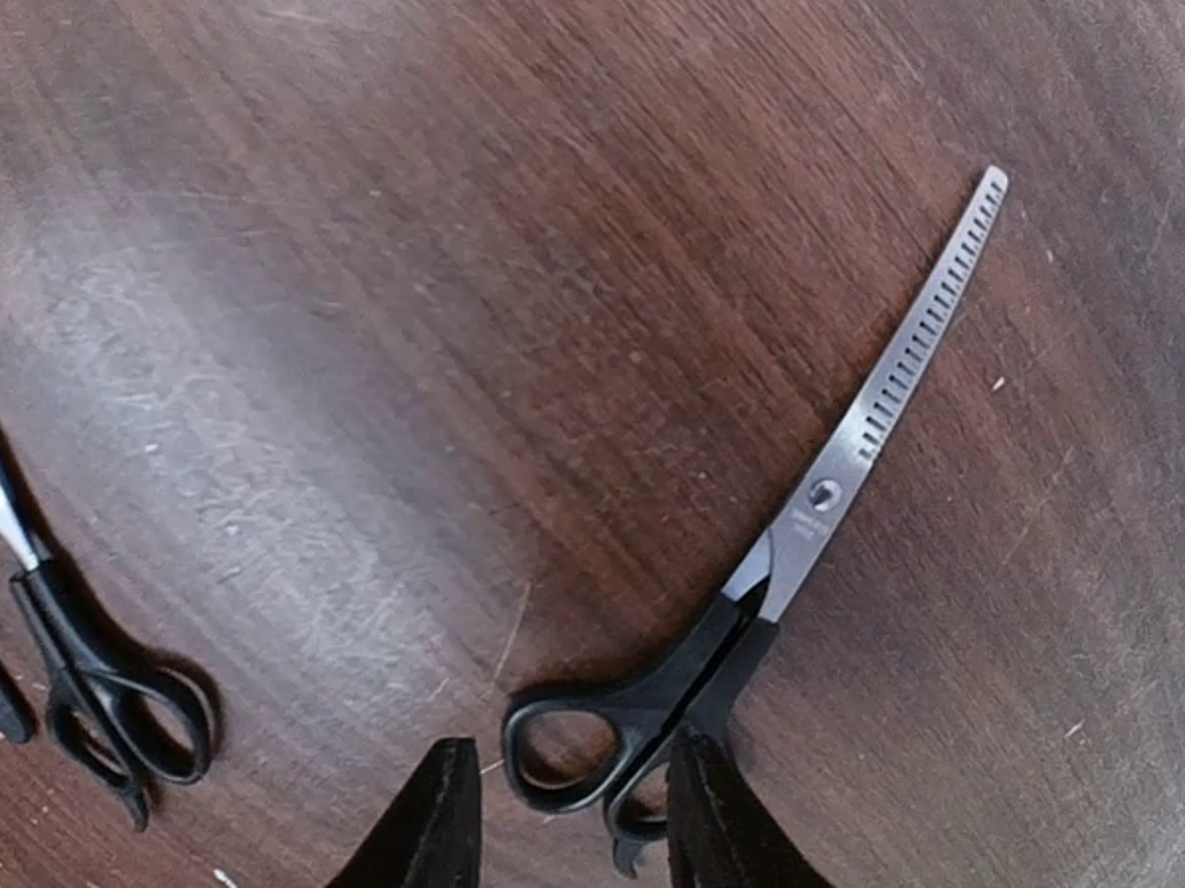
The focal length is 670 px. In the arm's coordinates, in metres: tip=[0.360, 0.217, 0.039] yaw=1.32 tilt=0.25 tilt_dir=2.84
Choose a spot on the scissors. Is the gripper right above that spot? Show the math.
Scissors: at (685, 691)
Going straight down, the gripper lands at: (570, 671)
Offset right in the picture ≈ 0.021 m
Offset up in the picture ≈ -0.002 m
Picture right, in the arm's axes = (cos(yaw), sin(yaw)) = (cos(1.32), sin(1.32)) = (0.248, 0.969)
Picture up, in the arm's axes = (-sin(yaw), cos(yaw)) = (-0.969, 0.248)
Move = offset right × picture right + offset up × picture up = 0.021 × (0.248, 0.969) + (-0.002) × (-0.969, 0.248) = (0.007, 0.020) m
New position = tip + move = (0.360, 0.217) + (0.007, 0.020) = (0.367, 0.237) m
Length of the move = √(0.007² + 0.020²) = 0.021 m
Lined up (within 0.02 m)? 0.021 ≥ 0.02, so no
